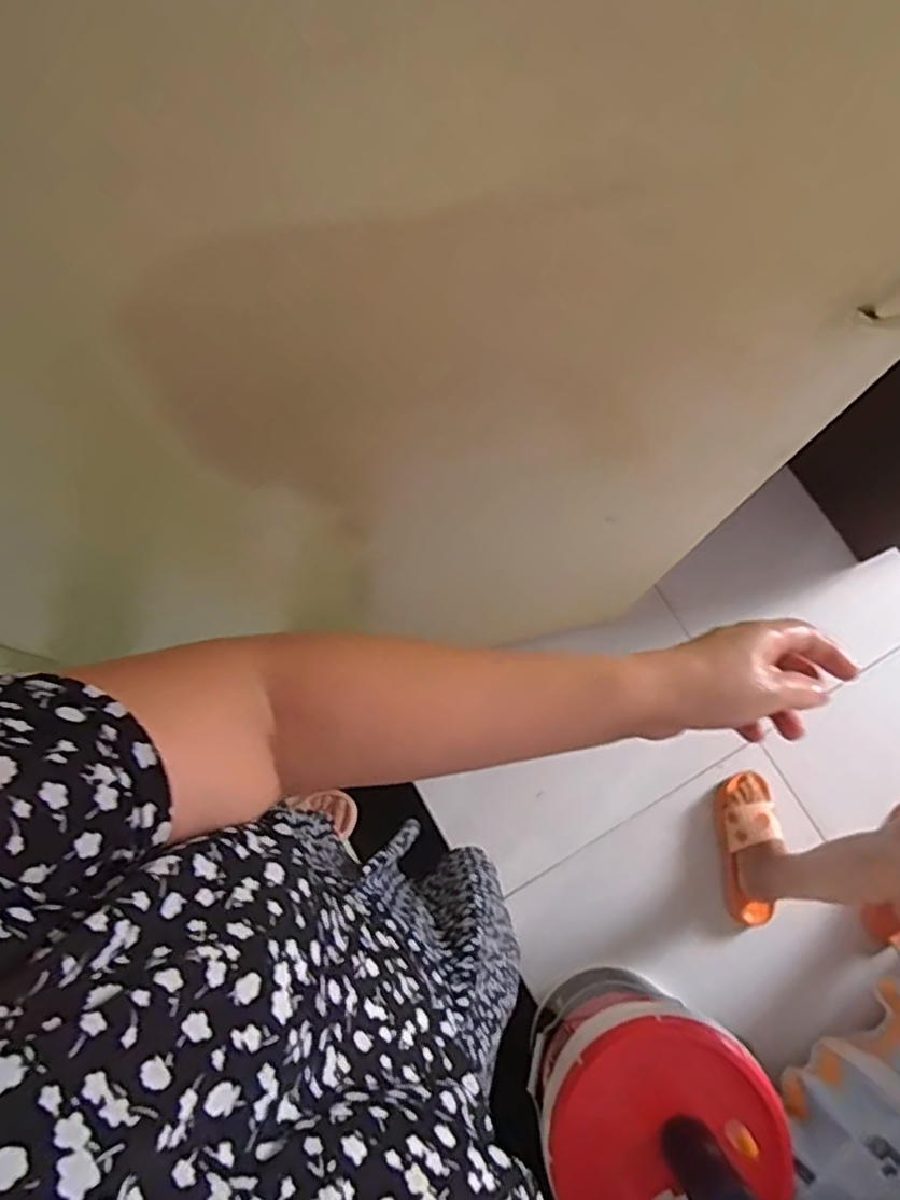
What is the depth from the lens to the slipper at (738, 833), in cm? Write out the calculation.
Edges: (740, 773), (761, 926)
Physical size across the view ≈ 27.1 cm
Size in the image = √((761 - 740)² + (926 - 773)²) = 154 px
Focal length ≈ 720 px
Distance from the camera = focal length × physical size / size in the image = 720 × 27.1 / 154 = 126.7 cm
